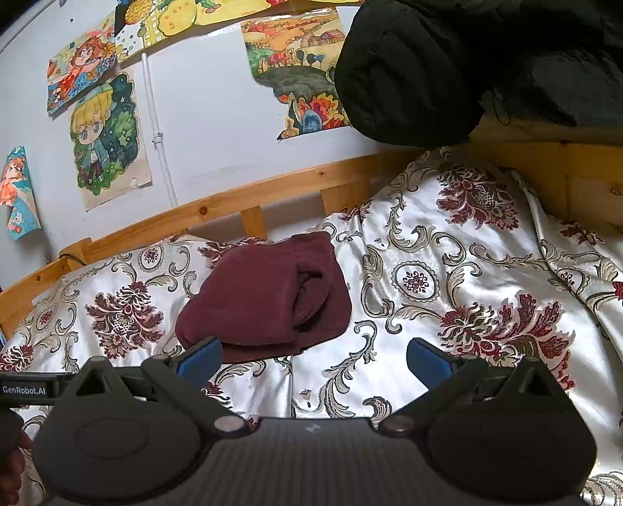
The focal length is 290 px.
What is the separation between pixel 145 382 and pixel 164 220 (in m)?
0.67

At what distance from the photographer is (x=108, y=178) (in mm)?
637

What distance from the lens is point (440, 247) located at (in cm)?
40.8

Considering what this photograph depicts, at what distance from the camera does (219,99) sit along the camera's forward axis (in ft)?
2.02

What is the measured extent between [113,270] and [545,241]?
80.0cm

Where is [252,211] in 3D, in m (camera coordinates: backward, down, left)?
(-0.653, -0.136, 0.144)

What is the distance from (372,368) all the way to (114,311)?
1.536 feet

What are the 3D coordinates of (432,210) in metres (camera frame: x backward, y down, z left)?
(-0.461, -0.103, -0.201)

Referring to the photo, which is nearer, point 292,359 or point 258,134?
point 292,359

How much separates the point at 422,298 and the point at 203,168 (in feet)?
1.98

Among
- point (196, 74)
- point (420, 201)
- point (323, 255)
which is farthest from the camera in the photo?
point (196, 74)

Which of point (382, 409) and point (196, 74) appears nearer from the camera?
point (382, 409)

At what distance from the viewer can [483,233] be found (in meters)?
0.39

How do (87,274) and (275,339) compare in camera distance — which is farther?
(87,274)

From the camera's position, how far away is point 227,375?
0.35 metres

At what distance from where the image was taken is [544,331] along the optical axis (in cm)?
21.1

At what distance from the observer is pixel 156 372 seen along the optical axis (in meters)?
0.07

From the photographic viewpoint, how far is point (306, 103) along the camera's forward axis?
2.113 ft

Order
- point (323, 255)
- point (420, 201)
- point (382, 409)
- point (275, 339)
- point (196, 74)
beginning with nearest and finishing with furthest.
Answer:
point (382, 409)
point (275, 339)
point (323, 255)
point (420, 201)
point (196, 74)

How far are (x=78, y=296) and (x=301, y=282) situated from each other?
46.5cm

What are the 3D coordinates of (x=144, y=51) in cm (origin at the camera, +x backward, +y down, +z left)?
(-52.3, -61.0, 47.5)

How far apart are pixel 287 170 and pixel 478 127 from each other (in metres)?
0.49

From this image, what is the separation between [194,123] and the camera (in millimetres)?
631
